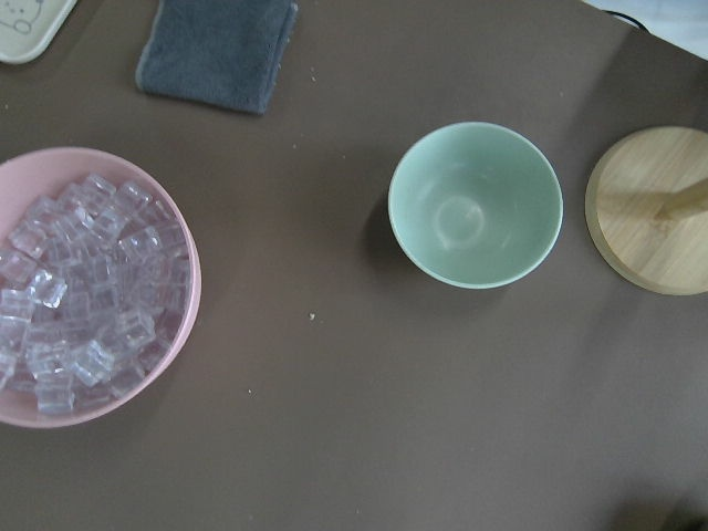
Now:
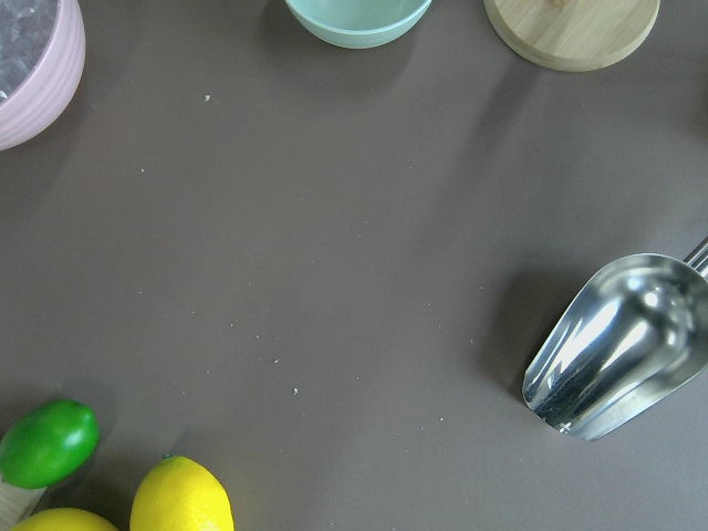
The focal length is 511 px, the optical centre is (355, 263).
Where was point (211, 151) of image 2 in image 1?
[318, 373]
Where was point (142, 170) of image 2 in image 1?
[249, 392]
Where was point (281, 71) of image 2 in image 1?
[385, 289]
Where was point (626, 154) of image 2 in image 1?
out of view
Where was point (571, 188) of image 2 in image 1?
[675, 419]
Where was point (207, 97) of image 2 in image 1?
[312, 316]
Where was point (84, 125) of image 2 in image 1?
[191, 343]
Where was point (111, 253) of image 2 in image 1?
[221, 479]
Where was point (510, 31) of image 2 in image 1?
[615, 256]
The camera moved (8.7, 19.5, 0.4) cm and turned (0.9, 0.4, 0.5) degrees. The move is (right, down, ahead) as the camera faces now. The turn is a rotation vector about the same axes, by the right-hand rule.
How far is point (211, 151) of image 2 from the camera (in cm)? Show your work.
Same point in image 1: (318, 373)
Lens distortion: small
With the camera's turn undone = (318, 373) rotated by (-0.9, -0.4, -0.5) degrees = (315, 382)
Parallax in y = 382 − 151 = 231 px
Pixels from centre = 382 − 263 = 119 px
Depth = (focal length × move down − pixels from centre × move ahead) ÷ parallax = (511 × 19.5 − 119 × 0.4) ÷ 231 = (9964.5 − 47.6) ÷ 231 = 9916.9 ÷ 231 = 42.9 cm
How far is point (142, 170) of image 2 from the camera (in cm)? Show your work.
Same point in image 1: (249, 392)
Lens distortion: small
With the camera's turn undone = (249, 392) rotated by (-0.9, -0.4, -0.5) degrees = (246, 402)
Parallax in y = 402 − 170 = 232 px
Pixels from centre = 402 − 263 = 139 px
Depth = (focal length × move down − pixels from centre × move ahead) ÷ parallax = (511 × 19.5 − 139 × 0.4) ÷ 232 = (9964.5 − 55.6) ÷ 232 = 9908.9 ÷ 232 = 42.7 cm
